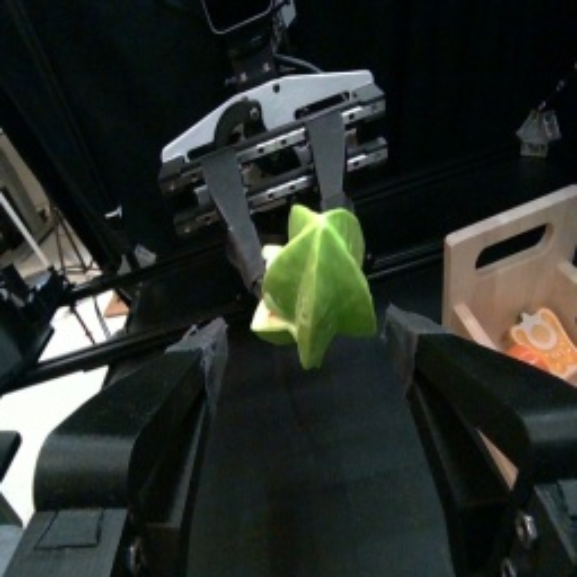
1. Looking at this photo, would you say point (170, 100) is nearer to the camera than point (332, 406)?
no
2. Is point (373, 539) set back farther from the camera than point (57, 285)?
no
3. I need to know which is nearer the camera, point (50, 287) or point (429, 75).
point (429, 75)
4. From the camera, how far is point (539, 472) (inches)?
3
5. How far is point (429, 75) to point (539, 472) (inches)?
23
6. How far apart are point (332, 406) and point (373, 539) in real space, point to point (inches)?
5
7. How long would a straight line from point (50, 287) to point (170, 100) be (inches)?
14
